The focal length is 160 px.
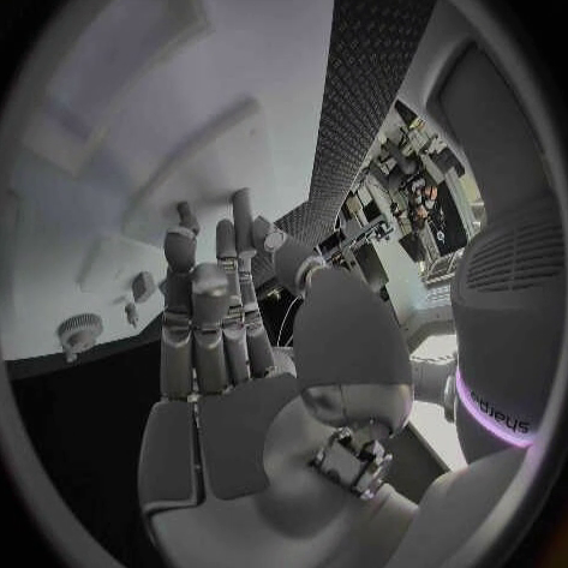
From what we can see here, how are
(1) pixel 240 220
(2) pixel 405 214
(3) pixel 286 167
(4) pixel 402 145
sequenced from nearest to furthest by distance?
(1) pixel 240 220
(3) pixel 286 167
(4) pixel 402 145
(2) pixel 405 214

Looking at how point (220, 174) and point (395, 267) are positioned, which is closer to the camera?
point (220, 174)

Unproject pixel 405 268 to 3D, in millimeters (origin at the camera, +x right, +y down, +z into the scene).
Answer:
(2724, -270, 3018)

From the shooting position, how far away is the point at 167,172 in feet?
0.235

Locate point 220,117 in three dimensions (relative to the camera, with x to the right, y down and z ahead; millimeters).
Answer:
(-34, -73, 65)

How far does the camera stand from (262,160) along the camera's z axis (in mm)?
113

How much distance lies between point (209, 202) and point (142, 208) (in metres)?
0.053

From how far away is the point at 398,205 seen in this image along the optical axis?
2.264 meters

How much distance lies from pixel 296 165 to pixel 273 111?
0.223 feet

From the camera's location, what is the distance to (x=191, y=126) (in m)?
0.060

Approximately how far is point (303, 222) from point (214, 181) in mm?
242

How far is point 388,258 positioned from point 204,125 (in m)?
3.928

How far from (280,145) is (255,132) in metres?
0.031

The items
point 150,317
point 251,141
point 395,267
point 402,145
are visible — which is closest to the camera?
point 251,141

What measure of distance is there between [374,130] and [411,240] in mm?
3283

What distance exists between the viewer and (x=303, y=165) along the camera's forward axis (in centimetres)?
15.1

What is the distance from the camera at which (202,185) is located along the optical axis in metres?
0.096

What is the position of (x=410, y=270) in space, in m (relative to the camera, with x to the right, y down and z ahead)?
(2.837, -0.226, 2.976)

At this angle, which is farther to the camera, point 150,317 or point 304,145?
point 150,317

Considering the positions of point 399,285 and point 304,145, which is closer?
point 304,145

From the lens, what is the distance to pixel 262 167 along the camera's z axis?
0.121m

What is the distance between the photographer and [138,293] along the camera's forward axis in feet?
0.371

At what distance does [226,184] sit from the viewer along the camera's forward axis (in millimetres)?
111
